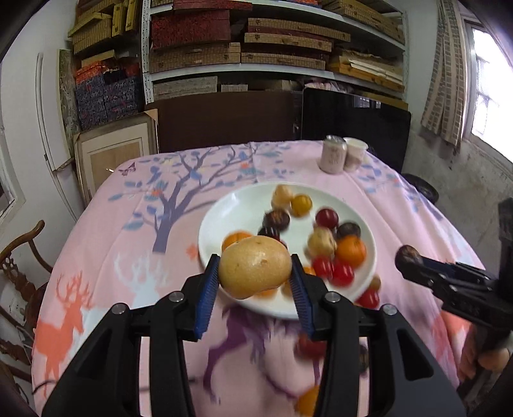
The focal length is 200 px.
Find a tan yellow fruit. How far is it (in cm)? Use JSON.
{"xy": [255, 271], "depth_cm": 9.8}
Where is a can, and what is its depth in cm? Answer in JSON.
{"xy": [333, 154], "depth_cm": 45.7}
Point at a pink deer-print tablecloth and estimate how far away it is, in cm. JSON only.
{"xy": [135, 231], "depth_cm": 30.7}
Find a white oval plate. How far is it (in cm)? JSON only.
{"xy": [224, 221], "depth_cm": 31.2}
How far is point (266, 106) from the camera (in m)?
1.067
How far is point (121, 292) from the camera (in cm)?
20.8
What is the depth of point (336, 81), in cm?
108.5
